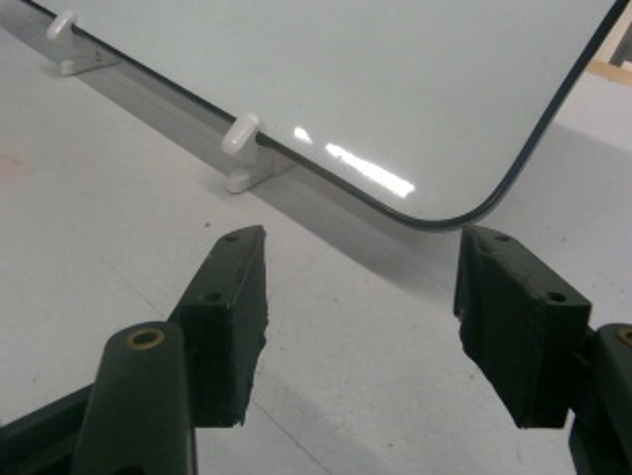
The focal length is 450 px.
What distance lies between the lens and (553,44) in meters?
0.169

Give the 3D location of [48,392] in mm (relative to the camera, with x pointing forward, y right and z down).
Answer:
(150, -90, 52)

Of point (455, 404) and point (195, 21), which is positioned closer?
point (455, 404)

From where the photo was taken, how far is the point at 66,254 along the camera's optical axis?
19.1 cm

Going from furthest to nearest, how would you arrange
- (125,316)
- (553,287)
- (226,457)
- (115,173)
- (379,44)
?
1. (115,173)
2. (379,44)
3. (125,316)
4. (226,457)
5. (553,287)

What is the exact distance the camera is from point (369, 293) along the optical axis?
0.619 ft

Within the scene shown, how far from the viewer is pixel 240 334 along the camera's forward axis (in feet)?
0.253

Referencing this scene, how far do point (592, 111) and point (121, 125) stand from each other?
0.323 meters

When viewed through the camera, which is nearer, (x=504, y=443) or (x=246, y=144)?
(x=504, y=443)

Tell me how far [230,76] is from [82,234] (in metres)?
0.103

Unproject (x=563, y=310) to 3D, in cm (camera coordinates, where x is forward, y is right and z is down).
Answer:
(7.0, 3.9, 1.2)

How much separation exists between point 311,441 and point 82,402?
0.315 feet

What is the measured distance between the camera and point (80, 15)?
279 mm

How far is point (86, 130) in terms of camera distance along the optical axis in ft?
0.839

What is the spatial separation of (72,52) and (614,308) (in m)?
0.354

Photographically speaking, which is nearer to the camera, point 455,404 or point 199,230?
point 455,404

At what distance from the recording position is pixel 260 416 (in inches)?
5.87

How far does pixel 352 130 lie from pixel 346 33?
0.048 m

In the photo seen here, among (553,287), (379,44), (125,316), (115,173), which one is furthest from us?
(115,173)

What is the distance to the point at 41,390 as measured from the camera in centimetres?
15.0

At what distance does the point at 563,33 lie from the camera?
0.168m

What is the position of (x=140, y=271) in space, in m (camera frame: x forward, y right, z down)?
(0.188, -0.074, 0.014)

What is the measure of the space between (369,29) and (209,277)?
0.536ft
